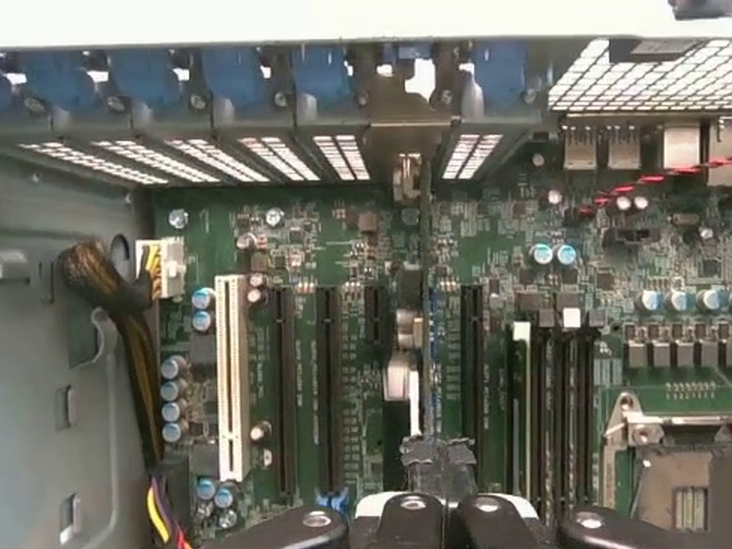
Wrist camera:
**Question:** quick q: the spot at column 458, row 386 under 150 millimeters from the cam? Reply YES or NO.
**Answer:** NO

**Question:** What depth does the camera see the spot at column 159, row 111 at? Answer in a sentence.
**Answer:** I'd estimate 149 millimeters.

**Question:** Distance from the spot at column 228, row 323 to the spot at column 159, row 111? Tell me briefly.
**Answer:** 115 millimeters or so.

